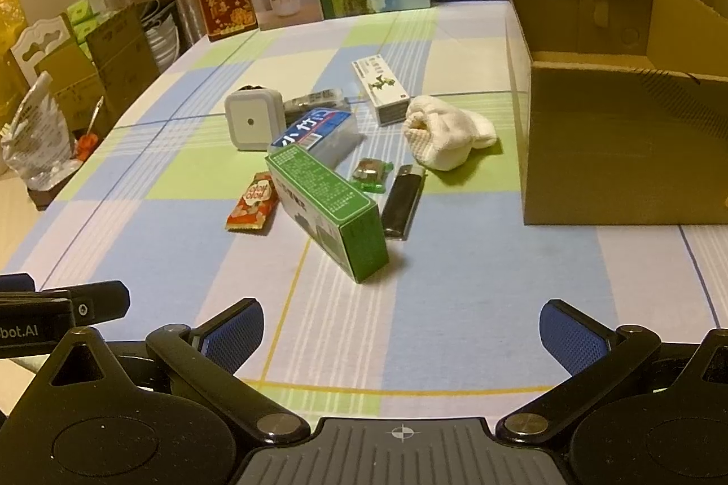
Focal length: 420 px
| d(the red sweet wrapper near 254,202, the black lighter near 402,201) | 128 mm |
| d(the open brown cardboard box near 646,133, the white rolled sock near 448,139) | 155 mm |
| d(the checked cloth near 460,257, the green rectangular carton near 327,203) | 101 mm |
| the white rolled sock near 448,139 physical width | 68 mm |
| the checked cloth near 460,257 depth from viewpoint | 297 mm |
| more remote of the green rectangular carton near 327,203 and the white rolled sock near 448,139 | the white rolled sock |
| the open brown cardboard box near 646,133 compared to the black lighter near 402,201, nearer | the open brown cardboard box |
